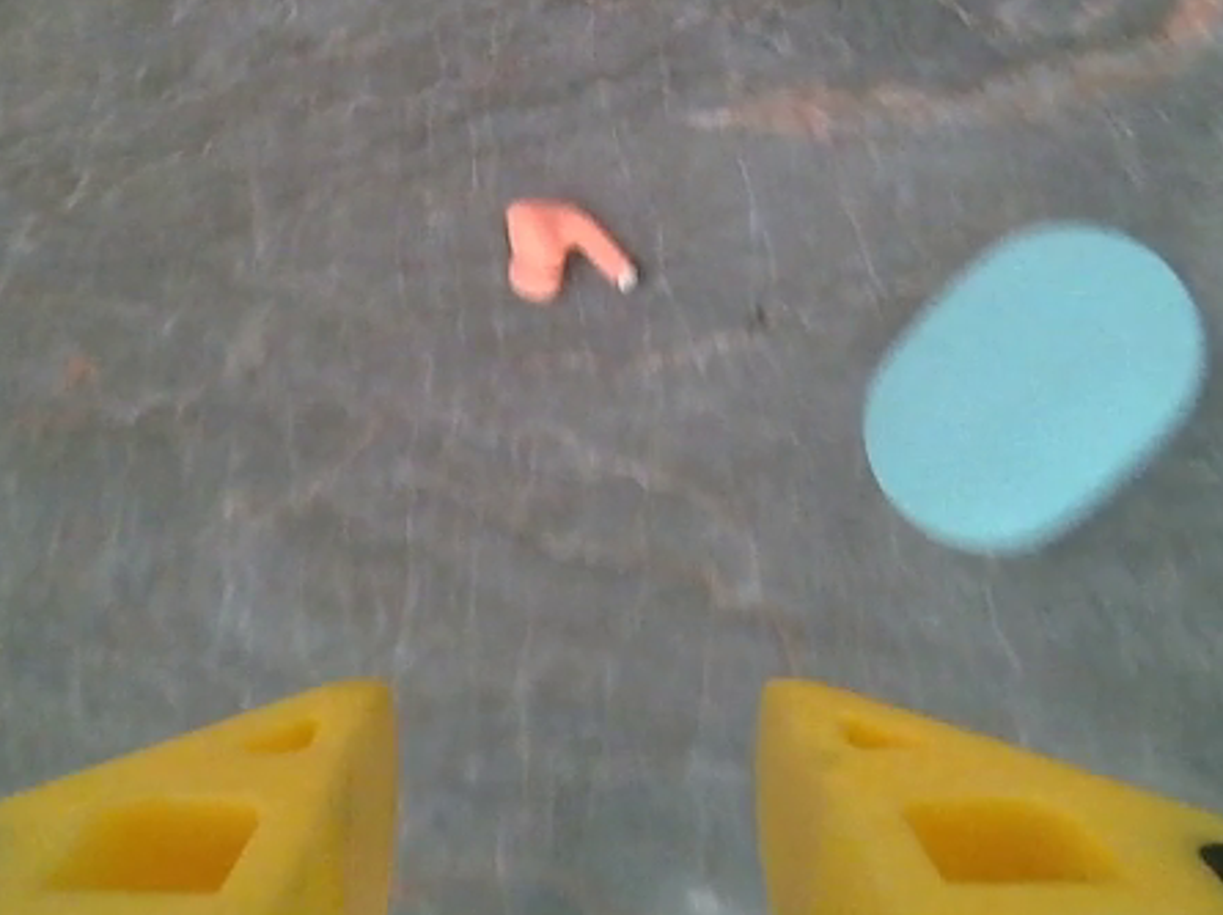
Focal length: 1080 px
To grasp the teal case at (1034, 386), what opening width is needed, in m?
About 0.041 m, judging by the image.

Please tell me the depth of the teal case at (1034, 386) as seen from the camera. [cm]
Maybe 17.7 cm.

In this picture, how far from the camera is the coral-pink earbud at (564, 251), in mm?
Roughly 244 mm.

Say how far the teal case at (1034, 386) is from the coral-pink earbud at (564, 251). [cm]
That's roughly 10.7 cm.

